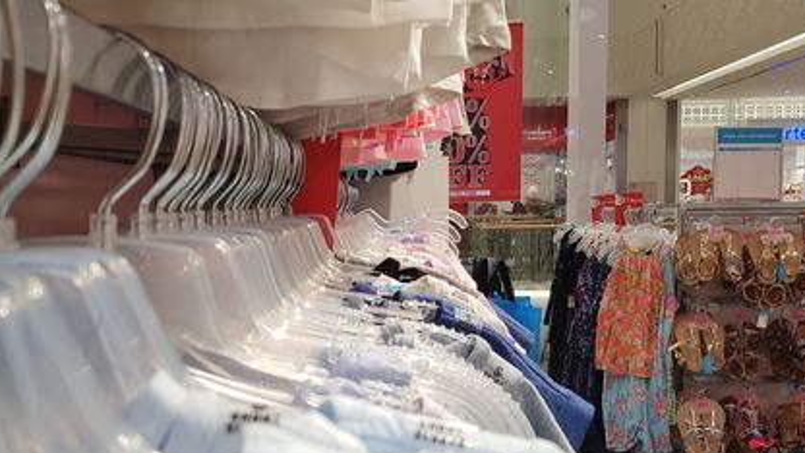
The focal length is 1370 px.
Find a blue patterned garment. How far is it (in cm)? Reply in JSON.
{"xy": [643, 397], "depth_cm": 329.9}
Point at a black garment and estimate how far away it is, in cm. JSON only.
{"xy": [562, 301], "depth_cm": 389.8}
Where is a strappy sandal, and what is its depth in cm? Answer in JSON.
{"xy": [755, 436], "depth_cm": 306.9}
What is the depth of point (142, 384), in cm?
147.9
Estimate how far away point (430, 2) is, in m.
1.767
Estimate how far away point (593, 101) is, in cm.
483.6
